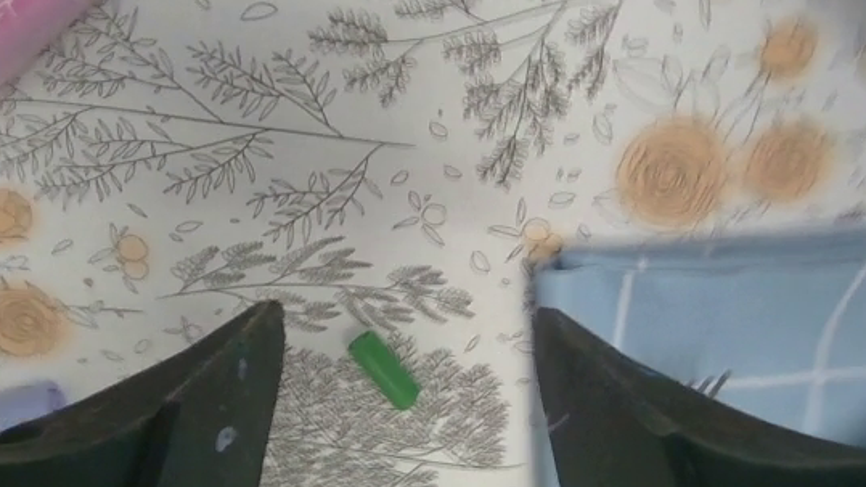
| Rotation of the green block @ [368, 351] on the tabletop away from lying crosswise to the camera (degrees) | 51 |
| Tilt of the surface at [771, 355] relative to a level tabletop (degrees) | 9 |
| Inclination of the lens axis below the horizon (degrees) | 74 |
